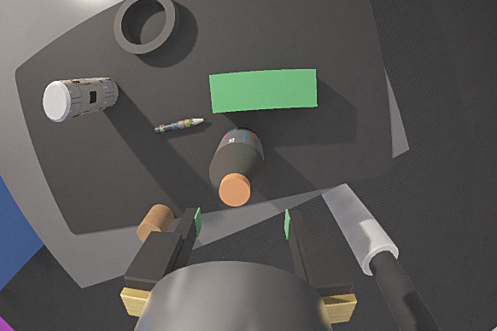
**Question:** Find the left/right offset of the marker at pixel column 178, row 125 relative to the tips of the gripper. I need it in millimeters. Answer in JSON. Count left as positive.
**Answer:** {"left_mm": 108}

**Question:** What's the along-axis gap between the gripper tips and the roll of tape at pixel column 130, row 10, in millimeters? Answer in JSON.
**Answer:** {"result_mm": 206}

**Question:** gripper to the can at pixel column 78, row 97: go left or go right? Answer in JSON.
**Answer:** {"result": "left"}

